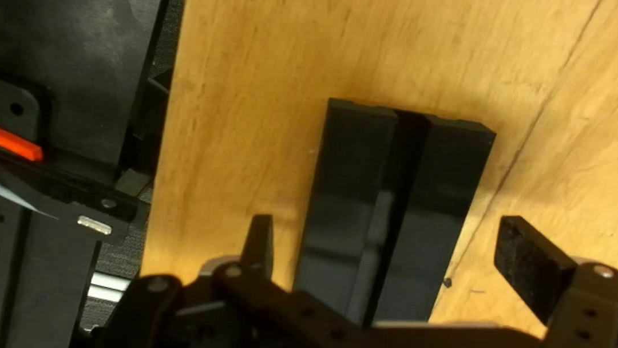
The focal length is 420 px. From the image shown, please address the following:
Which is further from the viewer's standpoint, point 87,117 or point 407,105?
point 87,117

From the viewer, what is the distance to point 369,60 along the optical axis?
16.0cm

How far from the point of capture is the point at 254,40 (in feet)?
0.513

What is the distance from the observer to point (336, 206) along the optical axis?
0.168m

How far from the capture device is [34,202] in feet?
0.747

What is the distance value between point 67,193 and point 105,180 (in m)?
0.033

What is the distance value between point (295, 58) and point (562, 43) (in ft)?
0.333

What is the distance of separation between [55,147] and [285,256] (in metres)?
0.164

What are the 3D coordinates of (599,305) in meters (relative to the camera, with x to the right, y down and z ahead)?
(0.065, 0.029, 0.094)

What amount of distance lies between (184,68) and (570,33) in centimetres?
14.6

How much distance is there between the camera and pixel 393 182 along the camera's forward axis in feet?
0.560

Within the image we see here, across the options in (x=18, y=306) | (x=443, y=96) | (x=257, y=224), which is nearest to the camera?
(x=257, y=224)

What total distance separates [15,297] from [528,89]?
0.350 meters

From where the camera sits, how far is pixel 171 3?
235 millimetres

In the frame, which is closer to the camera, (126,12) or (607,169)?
(607,169)

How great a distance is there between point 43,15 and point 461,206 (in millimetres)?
234

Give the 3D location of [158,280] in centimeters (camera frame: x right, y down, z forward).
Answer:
(-3.8, 2.7, 10.6)

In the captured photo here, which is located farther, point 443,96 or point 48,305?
point 48,305

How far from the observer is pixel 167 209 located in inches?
7.24

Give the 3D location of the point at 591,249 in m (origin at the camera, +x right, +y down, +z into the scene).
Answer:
(0.133, 0.036, 0.198)

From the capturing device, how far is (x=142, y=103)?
0.262 metres

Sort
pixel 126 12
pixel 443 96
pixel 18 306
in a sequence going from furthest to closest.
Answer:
pixel 18 306, pixel 126 12, pixel 443 96

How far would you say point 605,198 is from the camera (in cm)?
18.7
